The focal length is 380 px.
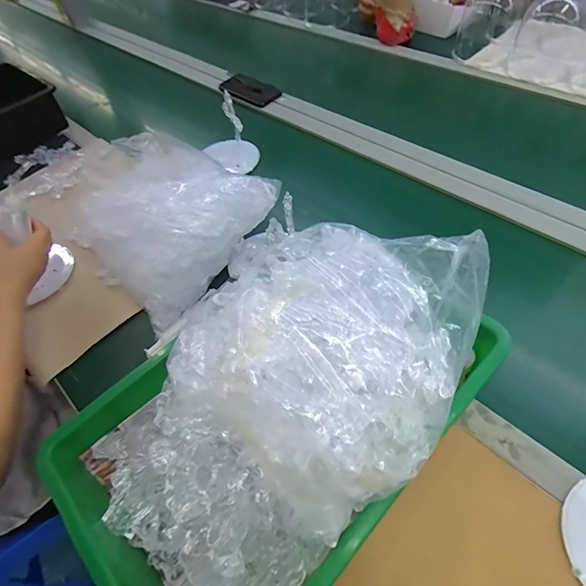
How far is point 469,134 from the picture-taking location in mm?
937

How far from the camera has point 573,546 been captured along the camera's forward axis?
34.8 centimetres

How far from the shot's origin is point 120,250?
0.51 meters

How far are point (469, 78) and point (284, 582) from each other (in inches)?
40.24

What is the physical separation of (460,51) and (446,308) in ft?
2.79

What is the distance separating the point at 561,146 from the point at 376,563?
0.96 metres

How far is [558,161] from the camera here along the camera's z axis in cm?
91.2

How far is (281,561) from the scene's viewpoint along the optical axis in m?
0.33

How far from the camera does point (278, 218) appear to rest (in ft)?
1.85

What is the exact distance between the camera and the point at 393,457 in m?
0.29

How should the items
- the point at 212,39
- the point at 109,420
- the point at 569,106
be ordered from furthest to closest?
the point at 212,39 > the point at 569,106 > the point at 109,420

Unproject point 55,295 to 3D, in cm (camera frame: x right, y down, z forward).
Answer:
(-38.2, 0.3, 60.9)

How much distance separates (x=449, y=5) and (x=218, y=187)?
85.9 centimetres

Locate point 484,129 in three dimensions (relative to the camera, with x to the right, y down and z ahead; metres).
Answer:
(0.465, -0.397, 0.920)

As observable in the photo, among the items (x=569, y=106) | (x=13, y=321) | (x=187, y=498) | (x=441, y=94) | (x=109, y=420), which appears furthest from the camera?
(x=441, y=94)

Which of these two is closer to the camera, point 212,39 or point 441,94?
point 441,94

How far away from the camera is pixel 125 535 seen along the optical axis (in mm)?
355

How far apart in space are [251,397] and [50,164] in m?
0.80

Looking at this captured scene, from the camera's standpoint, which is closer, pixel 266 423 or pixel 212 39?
pixel 266 423

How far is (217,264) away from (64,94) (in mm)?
627

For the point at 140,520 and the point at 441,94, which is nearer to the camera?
the point at 140,520

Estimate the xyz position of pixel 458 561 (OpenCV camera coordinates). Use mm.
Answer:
(150, 244, 345)

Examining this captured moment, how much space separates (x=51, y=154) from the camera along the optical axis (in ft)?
2.65
